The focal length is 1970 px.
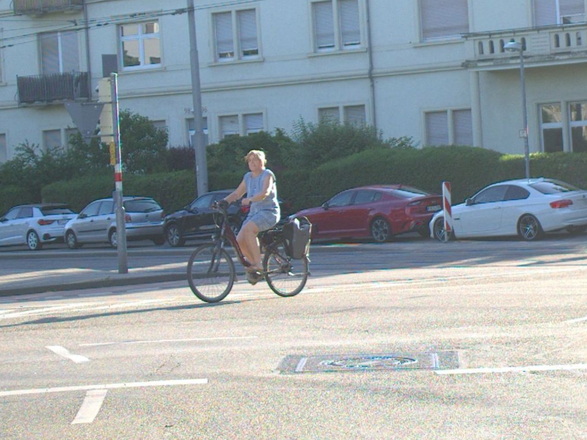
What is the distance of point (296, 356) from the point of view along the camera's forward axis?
14.8 meters

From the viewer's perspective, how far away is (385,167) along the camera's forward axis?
53.5m

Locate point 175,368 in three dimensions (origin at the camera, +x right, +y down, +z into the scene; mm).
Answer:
(-864, 1080, 14439)

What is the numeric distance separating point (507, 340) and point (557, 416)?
4217 millimetres

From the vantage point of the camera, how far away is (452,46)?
70.3 metres

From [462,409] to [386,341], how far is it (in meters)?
4.23

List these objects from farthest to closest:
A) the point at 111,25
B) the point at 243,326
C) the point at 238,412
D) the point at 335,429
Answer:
the point at 111,25
the point at 243,326
the point at 238,412
the point at 335,429

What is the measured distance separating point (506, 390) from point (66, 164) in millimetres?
57171

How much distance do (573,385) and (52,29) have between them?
68.7 metres

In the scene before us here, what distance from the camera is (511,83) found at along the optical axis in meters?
69.1

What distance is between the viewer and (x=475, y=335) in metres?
16.1

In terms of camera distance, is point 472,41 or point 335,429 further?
point 472,41

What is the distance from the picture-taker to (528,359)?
557 inches

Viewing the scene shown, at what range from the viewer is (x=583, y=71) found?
222 ft

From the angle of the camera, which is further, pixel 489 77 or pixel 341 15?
pixel 341 15

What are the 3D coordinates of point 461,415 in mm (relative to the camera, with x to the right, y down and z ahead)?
(971, 1127, 11393)

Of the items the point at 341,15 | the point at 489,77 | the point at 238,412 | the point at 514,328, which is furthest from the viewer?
the point at 341,15

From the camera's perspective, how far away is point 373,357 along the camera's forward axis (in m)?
14.7

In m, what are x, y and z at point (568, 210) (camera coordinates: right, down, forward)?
(6.18, -0.21, 44.20)

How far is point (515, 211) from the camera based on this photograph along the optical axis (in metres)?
45.3

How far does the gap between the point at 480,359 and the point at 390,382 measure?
4.96 feet

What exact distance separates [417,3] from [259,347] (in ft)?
184
